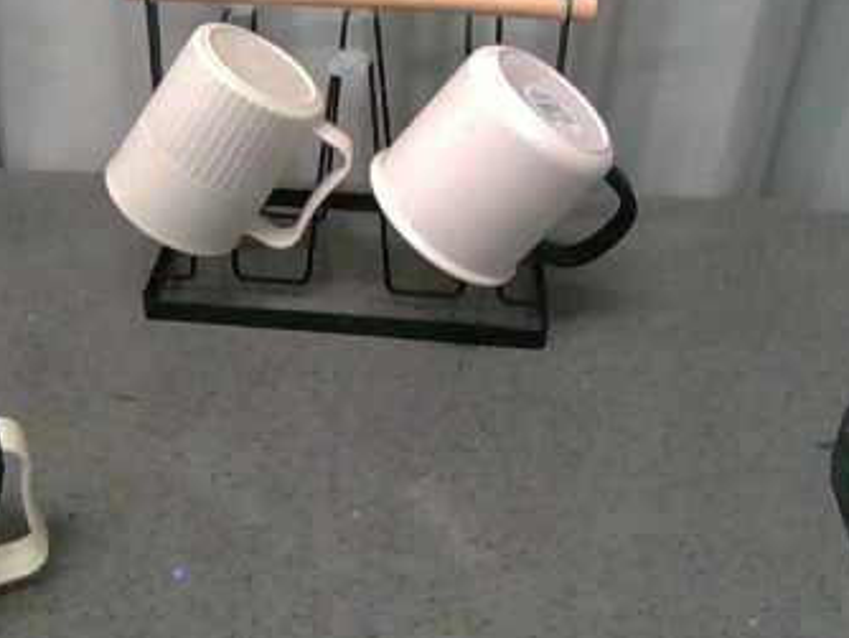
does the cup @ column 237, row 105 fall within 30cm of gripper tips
No.
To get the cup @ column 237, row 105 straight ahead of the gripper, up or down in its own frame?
In the tool frame, pointing straight at the cup @ column 237, row 105 requires the gripper to move down.
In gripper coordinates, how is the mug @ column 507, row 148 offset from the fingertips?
The hand-frame displacement from the fingertips to the mug @ column 507, row 148 is 3.1in to the right, 5.6in down and 13.3in forward.
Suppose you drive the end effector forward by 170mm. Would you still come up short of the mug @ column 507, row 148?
Yes.
